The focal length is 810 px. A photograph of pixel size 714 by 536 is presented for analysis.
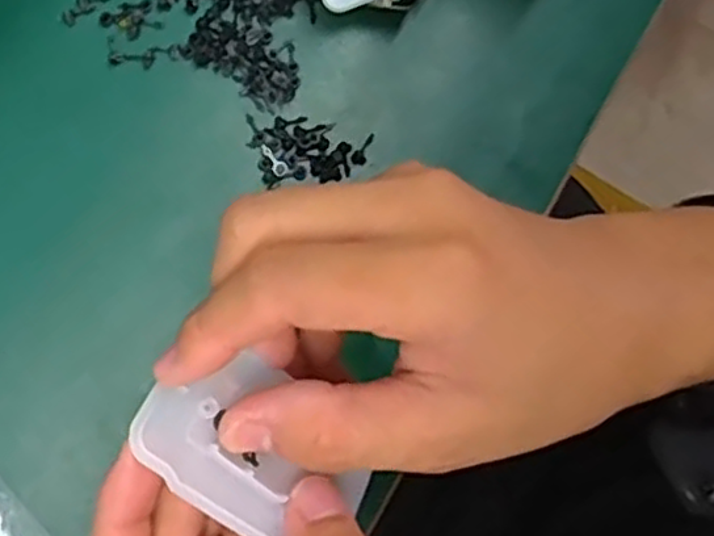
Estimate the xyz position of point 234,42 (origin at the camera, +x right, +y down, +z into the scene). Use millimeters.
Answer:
(-63, -116, 401)

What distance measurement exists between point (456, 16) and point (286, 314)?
0.933 ft

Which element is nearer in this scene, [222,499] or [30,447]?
[222,499]

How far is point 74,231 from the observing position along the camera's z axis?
0.39m

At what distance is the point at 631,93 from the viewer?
121.2cm

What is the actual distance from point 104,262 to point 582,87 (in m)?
0.27

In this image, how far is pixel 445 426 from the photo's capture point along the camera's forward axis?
22.6 centimetres

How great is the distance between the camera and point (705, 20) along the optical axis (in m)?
1.26

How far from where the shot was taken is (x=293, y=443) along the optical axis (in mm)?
217

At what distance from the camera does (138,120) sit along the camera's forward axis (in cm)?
39.4

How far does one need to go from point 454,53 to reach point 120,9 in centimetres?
17.8

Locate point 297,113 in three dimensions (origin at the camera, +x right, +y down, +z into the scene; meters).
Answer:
(-0.031, -0.079, 0.407)

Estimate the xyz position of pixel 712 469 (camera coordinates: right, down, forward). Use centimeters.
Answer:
(11.5, 6.5, 30.1)

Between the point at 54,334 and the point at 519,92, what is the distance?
26.9 cm

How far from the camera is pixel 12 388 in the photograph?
1.237ft

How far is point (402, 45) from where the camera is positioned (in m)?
0.42

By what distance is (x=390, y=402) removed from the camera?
0.22 meters

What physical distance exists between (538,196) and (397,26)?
11.4cm

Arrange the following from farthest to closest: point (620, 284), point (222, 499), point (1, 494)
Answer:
point (1, 494), point (620, 284), point (222, 499)

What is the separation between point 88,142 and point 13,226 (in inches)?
2.20

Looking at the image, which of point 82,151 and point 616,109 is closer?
point 82,151

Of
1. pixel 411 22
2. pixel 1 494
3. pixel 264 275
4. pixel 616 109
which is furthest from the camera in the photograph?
pixel 616 109

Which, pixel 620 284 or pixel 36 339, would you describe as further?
pixel 36 339
